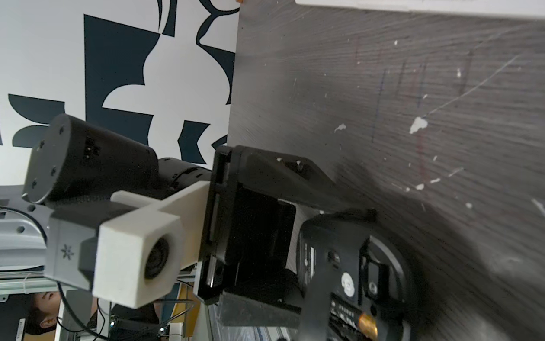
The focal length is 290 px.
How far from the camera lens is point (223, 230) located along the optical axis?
0.618 feet

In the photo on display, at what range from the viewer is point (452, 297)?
0.110 metres

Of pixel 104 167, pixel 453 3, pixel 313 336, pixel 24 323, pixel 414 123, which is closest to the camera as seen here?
pixel 313 336

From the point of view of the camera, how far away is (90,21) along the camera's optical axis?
63.8 centimetres

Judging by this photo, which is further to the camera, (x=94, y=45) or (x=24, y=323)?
(x=24, y=323)

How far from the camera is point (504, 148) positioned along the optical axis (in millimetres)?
95

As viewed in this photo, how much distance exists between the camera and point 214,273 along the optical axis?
0.198m

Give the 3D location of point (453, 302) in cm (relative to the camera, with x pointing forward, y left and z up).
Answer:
(10.9, -7.5, -5.1)

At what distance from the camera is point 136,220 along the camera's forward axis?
0.133 meters

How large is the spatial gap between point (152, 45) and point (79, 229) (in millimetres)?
636

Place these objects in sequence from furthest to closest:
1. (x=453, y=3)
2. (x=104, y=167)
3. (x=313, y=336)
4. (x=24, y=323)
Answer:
(x=24, y=323)
(x=104, y=167)
(x=453, y=3)
(x=313, y=336)

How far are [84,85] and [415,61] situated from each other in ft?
2.292

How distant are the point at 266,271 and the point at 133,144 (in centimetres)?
12.8

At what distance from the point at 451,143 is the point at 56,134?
0.757 ft

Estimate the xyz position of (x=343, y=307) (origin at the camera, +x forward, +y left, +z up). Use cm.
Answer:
(13.3, -3.5, -6.2)

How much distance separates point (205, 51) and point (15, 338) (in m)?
0.823

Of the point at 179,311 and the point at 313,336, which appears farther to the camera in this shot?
the point at 179,311

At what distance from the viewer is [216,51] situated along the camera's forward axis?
70.3 centimetres

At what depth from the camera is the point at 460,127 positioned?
0.113 metres

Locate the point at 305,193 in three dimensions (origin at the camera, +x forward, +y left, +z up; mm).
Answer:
(163, -19, -13)

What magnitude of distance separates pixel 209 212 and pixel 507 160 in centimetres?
16.5

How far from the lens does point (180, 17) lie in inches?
26.44

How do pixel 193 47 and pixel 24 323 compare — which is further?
pixel 24 323
